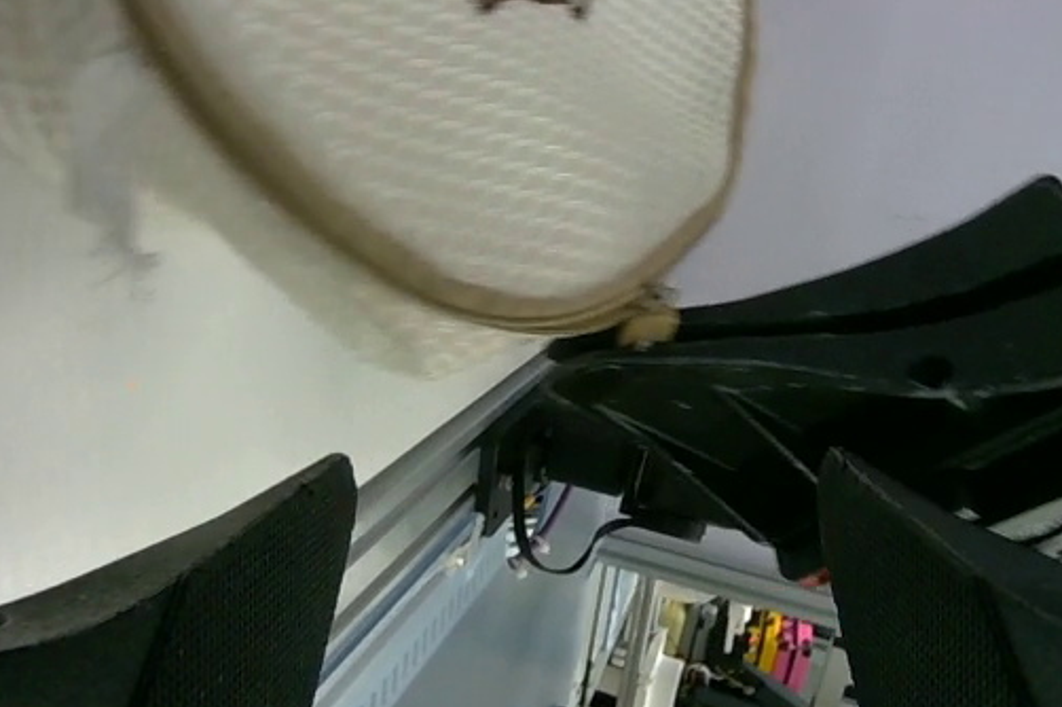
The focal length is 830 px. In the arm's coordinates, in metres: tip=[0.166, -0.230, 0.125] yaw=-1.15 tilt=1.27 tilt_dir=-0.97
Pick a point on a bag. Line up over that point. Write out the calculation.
Bag: at (438, 73)
Spot straight below the gripper: (39, 330)
Offset right in the image ~ 0.018 m
Offset up in the image ~ 0.061 m
Image right, in the arm's axes = (cos(yaw), sin(yaw)) = (cos(-1.15), sin(-1.15)) = (0.408, -0.913)
Image up, in the arm's axes = (-sin(yaw), cos(yaw)) = (0.913, 0.408)
Move = offset right * image right + offset up * image up = 0.018 * (0.408, -0.913) + 0.061 * (0.913, 0.408) = (0.063, 0.008) m
Goal = tip + move = (0.166, -0.230) + (0.063, 0.008) = (0.229, -0.222) m
Length of the move = sqrt(0.063**2 + 0.008**2) = 0.064 m
Lined up to begin with (within 0.02 m)? 0.064 >= 0.02, so no
